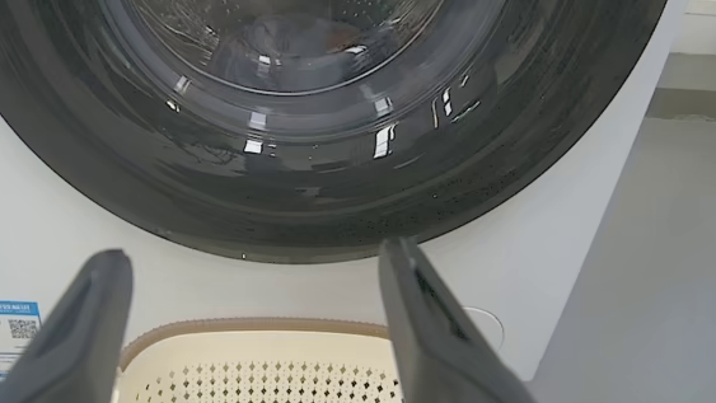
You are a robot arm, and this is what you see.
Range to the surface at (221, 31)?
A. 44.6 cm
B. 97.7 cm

A

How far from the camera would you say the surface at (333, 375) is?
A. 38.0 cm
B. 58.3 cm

B

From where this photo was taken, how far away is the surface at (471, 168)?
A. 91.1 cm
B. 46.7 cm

B

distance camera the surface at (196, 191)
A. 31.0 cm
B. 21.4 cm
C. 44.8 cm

C

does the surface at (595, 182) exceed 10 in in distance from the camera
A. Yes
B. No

A

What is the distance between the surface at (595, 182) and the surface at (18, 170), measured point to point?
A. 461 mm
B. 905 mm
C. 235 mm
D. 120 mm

A

